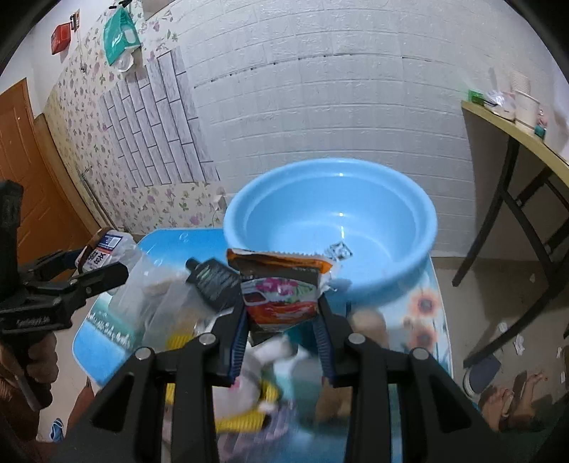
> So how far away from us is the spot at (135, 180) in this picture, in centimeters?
About 98 centimeters.
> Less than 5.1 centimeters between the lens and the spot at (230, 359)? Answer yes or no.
No.
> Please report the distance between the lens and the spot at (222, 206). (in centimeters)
It's 90 centimeters away.
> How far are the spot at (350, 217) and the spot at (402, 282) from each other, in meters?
It's about 0.14 meters.
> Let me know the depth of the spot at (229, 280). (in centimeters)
Roughly 27 centimeters.
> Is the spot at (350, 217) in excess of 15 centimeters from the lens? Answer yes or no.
Yes.
